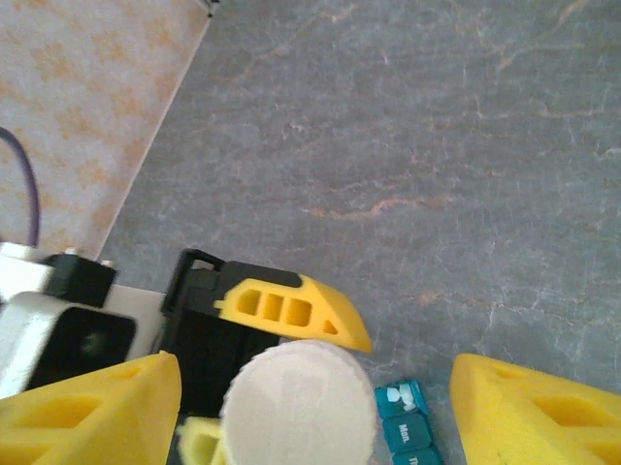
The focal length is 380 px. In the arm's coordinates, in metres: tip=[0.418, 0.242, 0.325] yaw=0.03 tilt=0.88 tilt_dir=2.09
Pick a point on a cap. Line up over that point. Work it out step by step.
Cap: pixel (298, 401)
Going straight down, the gripper lands at: (337, 369)
Error right in the picture ≈ -0.010 m
Error up in the picture ≈ -0.008 m
Picture right, in the arm's axes = (cos(yaw), sin(yaw)) = (cos(0.03), sin(0.03)) = (1.000, 0.030)
Picture up, in the arm's axes = (-sin(yaw), cos(yaw)) = (-0.030, 1.000)
Move = error right × picture right + error up × picture up = -0.010 × (1.000, 0.030) + (-0.008) × (-0.030, 1.000) = (-0.010, -0.008) m
Goal = tip + move = (0.418, 0.242) + (-0.010, -0.008) = (0.408, 0.234) m
Distance to move = √((-0.010)² + (-0.008)²) = 0.013 m
Lined up before the move (within 0.02 m)? 0.013 < 0.02, so yes
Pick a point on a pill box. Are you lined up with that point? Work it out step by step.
Pill box: pixel (407, 426)
Going straight down, the gripper lands at: (337, 369)
Error right in the picture ≈ -0.064 m (measured parallel to the ground, though from here the point appears right of the landing spot)
Error up in the picture ≈ -0.064 m
Picture right, in the arm's axes = (cos(yaw), sin(yaw)) = (cos(0.03), sin(0.03)) = (1.000, 0.030)
Picture up, in the arm's axes = (-sin(yaw), cos(yaw)) = (-0.030, 1.000)
Move = error right × picture right + error up × picture up = -0.064 × (1.000, 0.030) + (-0.064) × (-0.030, 1.000) = (-0.062, -0.066) m
Goal = tip + move = (0.418, 0.242) + (-0.062, -0.066) = (0.356, 0.176) m
Distance to move = √((-0.062)² + (-0.066)²) = 0.091 m
Lined up (within 0.02 m)? 0.091 ≥ 0.02, so no
